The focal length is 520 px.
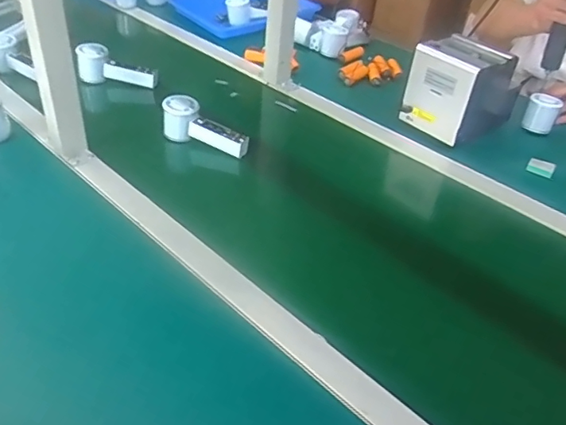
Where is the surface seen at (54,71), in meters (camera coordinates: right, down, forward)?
(-0.320, -0.198, 0.732)

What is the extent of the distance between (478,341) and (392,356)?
0.191 m

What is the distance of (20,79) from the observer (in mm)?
1032

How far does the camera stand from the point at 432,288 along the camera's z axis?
40.42 inches

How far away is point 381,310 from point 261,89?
527 mm

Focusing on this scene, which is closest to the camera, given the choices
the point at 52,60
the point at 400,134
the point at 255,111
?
the point at 52,60

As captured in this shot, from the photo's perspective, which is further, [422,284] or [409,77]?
[422,284]

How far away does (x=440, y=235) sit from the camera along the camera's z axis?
100.1cm

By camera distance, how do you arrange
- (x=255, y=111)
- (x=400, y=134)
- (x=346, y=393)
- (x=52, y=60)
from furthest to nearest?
(x=255, y=111) → (x=400, y=134) → (x=52, y=60) → (x=346, y=393)

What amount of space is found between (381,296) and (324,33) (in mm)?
588

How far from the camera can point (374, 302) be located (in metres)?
1.113

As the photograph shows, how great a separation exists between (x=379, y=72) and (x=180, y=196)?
53.5cm

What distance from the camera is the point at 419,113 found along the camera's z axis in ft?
3.011

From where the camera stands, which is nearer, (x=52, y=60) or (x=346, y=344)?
(x=52, y=60)

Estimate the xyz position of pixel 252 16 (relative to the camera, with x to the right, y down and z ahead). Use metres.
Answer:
(-0.074, -0.476, 1.268)

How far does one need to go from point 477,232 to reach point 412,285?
179 millimetres

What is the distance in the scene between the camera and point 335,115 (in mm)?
1051

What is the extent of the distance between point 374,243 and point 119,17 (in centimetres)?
87.2

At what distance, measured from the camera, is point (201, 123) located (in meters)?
0.835

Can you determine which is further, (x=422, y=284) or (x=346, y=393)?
(x=422, y=284)

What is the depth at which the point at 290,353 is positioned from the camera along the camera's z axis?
564 millimetres

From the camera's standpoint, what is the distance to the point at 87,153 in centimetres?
79.8

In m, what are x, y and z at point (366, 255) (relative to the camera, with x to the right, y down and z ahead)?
(0.179, 0.091, 1.117)
